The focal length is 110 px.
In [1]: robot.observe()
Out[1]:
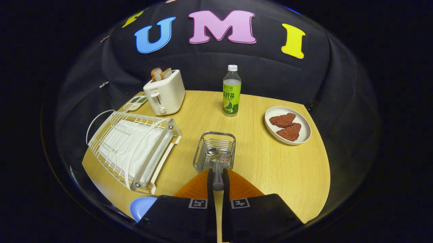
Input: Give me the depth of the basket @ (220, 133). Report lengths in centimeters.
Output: approx. 23.5 cm
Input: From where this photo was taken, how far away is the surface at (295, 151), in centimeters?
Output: approx. 28.6 cm
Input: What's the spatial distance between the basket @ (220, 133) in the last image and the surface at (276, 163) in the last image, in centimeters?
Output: approx. 19.1 cm
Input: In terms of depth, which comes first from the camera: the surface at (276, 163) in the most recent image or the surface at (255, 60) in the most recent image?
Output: the surface at (276, 163) in the most recent image
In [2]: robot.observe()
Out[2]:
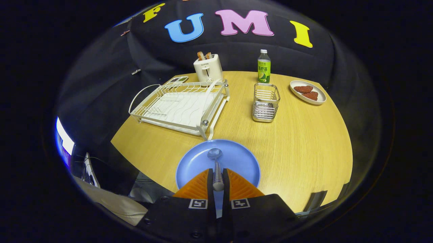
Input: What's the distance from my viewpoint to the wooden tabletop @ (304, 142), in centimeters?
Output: approx. 25.0 cm
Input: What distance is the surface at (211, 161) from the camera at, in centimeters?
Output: approx. 27.0 cm
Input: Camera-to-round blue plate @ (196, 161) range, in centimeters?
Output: approx. 27.6 cm
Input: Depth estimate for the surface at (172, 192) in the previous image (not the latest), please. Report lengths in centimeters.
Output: approx. 21.4 cm
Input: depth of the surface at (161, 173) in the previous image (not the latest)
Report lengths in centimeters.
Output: approx. 25.3 cm
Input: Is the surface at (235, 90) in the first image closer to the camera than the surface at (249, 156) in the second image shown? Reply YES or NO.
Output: NO
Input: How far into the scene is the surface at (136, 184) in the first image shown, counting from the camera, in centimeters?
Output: approx. 15.5 cm
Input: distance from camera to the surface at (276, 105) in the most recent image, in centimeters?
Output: approx. 27.8 cm
